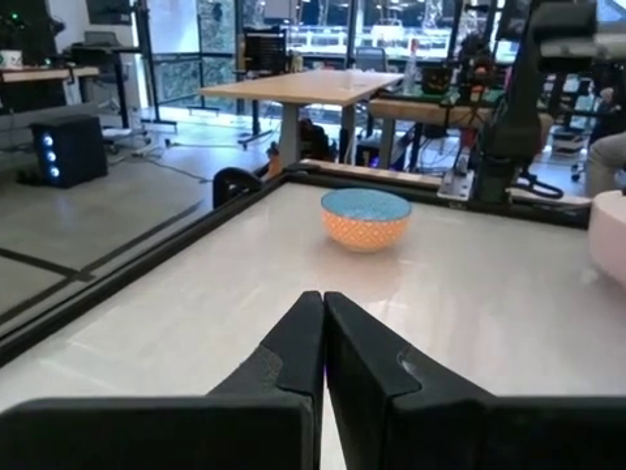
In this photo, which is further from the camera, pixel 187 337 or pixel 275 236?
pixel 275 236

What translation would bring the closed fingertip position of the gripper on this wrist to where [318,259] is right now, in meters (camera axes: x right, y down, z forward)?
(0.004, 0.012, 0.458)

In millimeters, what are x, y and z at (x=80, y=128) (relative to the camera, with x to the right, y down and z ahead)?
(-1631, -744, 2835)

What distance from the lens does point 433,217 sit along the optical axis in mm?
737

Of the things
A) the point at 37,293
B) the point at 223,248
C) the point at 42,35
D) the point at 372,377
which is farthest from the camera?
the point at 42,35

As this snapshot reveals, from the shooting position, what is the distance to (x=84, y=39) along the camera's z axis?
3.36m

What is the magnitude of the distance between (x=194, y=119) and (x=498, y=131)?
415.5 centimetres

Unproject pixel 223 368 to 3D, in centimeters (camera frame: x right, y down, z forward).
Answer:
(-7.8, 11.6, 36.0)

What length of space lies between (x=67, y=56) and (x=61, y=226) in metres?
1.56

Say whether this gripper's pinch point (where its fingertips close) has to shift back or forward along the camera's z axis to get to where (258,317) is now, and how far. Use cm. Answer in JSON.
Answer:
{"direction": "forward", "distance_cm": 32.8}

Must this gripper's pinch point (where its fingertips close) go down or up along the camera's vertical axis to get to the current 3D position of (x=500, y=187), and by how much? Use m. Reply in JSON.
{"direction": "up", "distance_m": 0.097}

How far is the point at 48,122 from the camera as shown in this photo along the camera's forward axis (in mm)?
2689

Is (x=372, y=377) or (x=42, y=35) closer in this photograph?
(x=372, y=377)

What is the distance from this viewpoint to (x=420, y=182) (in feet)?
2.73

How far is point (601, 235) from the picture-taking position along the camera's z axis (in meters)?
0.51

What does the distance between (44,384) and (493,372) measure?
38.1 cm

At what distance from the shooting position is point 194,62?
4159mm

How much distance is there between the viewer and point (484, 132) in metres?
0.70

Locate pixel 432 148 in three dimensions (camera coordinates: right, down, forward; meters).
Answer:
(0.700, -0.514, 2.564)

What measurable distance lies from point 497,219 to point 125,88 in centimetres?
374.7

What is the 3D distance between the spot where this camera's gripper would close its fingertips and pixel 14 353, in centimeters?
36.2

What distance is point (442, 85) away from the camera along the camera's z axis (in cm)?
200.4

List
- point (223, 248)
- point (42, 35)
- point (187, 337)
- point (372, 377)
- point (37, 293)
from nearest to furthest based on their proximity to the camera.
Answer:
point (372, 377), point (187, 337), point (223, 248), point (37, 293), point (42, 35)

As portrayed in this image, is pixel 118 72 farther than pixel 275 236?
Yes

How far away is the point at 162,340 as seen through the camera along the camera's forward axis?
0.39 meters

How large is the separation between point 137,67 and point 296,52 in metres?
1.52

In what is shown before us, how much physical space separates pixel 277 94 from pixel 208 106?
291.6cm
